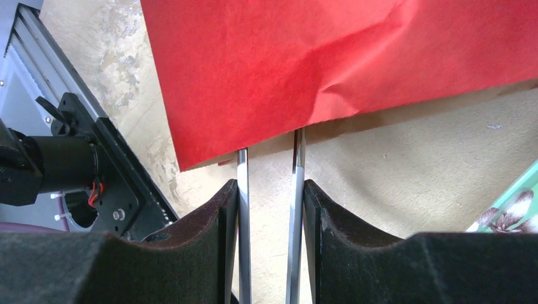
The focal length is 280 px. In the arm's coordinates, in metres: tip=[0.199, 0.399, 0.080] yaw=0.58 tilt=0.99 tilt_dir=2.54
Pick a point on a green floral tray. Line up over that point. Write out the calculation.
Green floral tray: pixel (511, 218)
Going straight down, the gripper lands at: (316, 175)
Error right in the image ≈ 0.115 m
Error up in the image ≈ -0.020 m
Image right, in the arm's axes = (cos(yaw), sin(yaw)) = (cos(0.58), sin(0.58)) = (0.836, 0.548)
Image up, in the arm's axes = (-sin(yaw), cos(yaw)) = (-0.548, 0.836)
Move = error right × image right + error up × image up = 0.115 × (0.836, 0.548) + (-0.020) × (-0.548, 0.836) = (0.107, 0.046) m
Target = tip + move = (0.199, 0.399) + (0.107, 0.046) = (0.306, 0.445) m
Length of the move = √(0.107² + 0.046²) = 0.116 m
Lined up to begin with (within 0.02 m)? 0.116 ≥ 0.02, so no
